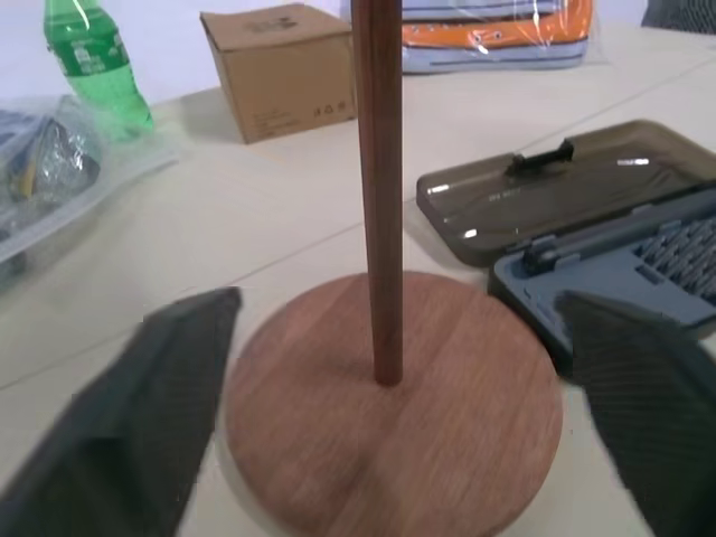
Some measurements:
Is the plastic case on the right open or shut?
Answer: The plastic case is open, with its lid laid back.
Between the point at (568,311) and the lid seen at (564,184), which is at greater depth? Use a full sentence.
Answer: Of the point at (568,311) and the lid seen at (564,184), the camera is farther from the lid seen at (564,184).
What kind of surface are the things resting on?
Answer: They are resting on a pale, smooth surface with thin seams running across it.
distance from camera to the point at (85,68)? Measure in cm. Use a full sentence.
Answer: Seen from the camera, the point at (85,68) lies at a depth of 39.8 cm.
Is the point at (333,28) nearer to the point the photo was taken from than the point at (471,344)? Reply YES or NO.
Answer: NO
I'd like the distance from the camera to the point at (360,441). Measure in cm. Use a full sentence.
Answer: Measured from the camera, the point at (360,441) is 16.7 cm away.
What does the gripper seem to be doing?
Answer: It seems to be reaching toward a wooden stand with a round base and an upright post, perhaps to grasp or move it.
